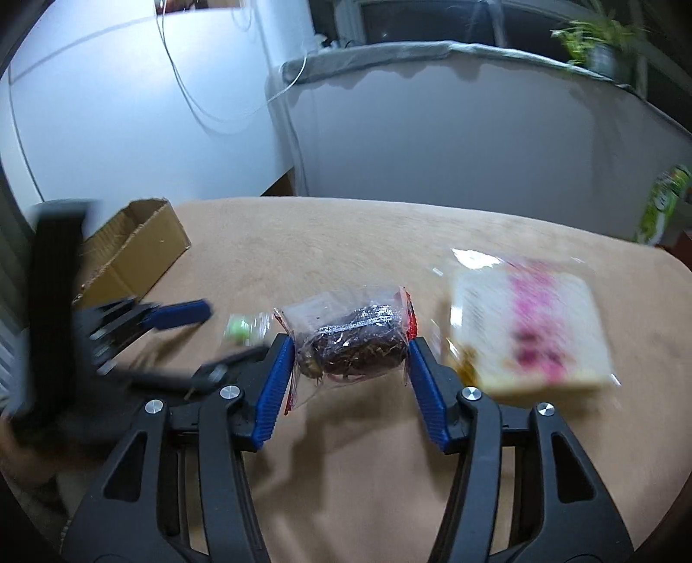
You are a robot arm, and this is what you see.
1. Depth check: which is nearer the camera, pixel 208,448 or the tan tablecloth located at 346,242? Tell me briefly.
It's pixel 208,448.
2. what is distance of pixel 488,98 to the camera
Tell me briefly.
0.435m or so.
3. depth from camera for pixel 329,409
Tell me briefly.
It's roughly 0.136m from the lens.
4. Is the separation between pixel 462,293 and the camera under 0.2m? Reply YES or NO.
YES.
